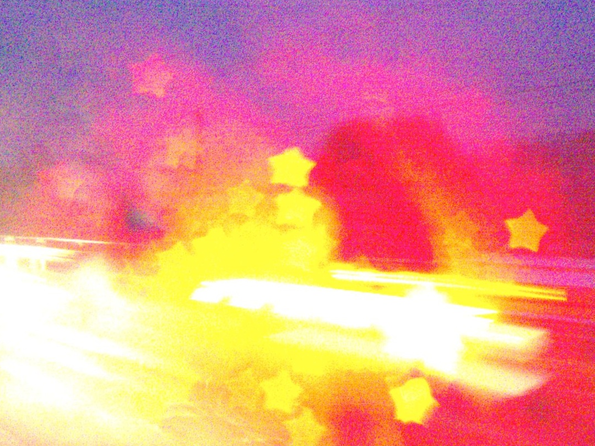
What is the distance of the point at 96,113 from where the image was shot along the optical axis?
306 centimetres

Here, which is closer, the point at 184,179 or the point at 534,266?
the point at 534,266

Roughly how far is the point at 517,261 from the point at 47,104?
2.73 m

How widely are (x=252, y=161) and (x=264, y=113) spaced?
636 millimetres

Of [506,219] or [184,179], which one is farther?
[184,179]

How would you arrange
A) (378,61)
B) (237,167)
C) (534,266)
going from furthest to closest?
(237,167)
(534,266)
(378,61)

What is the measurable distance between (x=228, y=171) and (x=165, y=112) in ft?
1.75

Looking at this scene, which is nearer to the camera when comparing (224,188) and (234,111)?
(234,111)

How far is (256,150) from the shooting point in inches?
121

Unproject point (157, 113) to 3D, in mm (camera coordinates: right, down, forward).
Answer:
(-858, -658, 3420)

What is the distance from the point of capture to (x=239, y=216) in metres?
3.38

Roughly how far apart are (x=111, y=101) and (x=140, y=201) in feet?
1.89

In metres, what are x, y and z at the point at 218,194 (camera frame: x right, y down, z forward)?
(-0.48, -0.17, 3.40)

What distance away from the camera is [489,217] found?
2.32 m

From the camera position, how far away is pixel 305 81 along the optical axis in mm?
2027

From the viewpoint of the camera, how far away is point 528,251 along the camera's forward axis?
85.2 inches

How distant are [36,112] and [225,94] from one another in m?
1.24

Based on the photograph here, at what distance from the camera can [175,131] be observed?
123 inches

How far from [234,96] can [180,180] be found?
28.7 inches

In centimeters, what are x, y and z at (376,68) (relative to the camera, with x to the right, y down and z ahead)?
(28, -54, 193)

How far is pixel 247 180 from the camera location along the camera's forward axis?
330 cm

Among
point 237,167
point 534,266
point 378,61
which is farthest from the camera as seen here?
point 237,167

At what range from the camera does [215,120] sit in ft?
9.58
